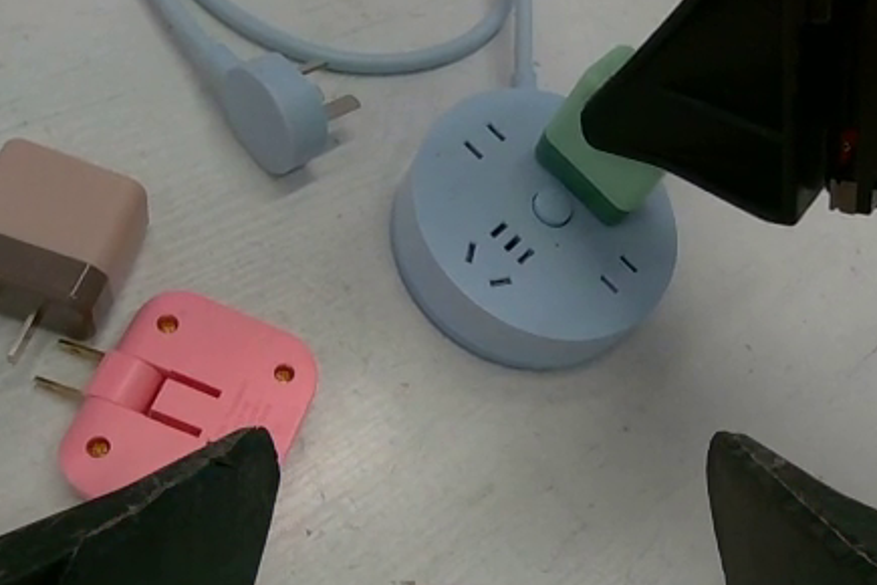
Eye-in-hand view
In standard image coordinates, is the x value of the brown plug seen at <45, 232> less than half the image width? yes
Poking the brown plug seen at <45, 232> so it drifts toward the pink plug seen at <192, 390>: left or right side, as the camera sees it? left
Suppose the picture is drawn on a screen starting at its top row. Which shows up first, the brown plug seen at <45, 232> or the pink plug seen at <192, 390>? the brown plug
